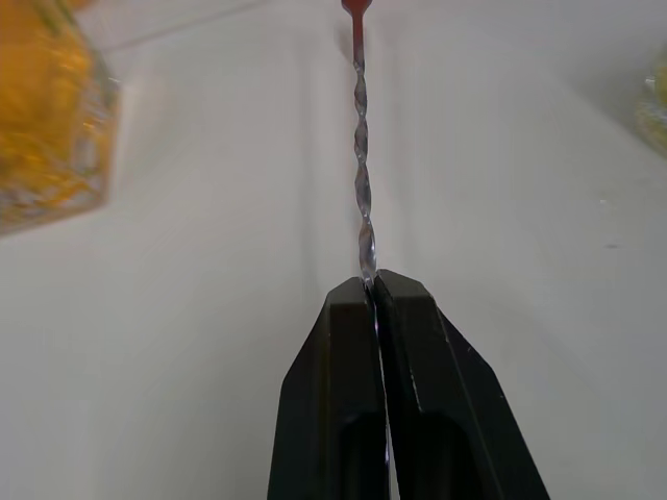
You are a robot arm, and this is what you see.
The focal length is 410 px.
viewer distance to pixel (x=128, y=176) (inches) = 7
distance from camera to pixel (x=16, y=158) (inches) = 5
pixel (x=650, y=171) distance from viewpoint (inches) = 5
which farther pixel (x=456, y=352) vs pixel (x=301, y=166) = pixel (x=301, y=166)
